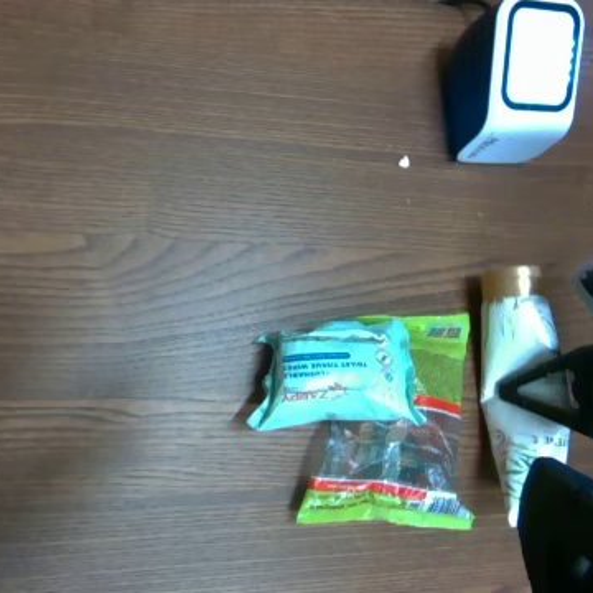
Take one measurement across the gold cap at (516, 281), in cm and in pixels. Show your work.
Physical size ≈ 4.7 cm
Edge pixels: (481, 286), (539, 278)
Size in pixels = √((539 - 481)² + (286 - 278)²) = 59 px
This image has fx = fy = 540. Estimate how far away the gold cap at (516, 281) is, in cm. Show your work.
Depth = focal length × physical size / size in pixels = 540 × 4.7 / 59 = 43.0 cm
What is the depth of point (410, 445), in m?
0.41
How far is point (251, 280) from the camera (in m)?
0.43
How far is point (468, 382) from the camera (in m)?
0.47
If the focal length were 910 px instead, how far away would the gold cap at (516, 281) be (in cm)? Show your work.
Depth = focal length × physical size / size in pixels = 910 × 4.7 / 59 = 72.5 cm
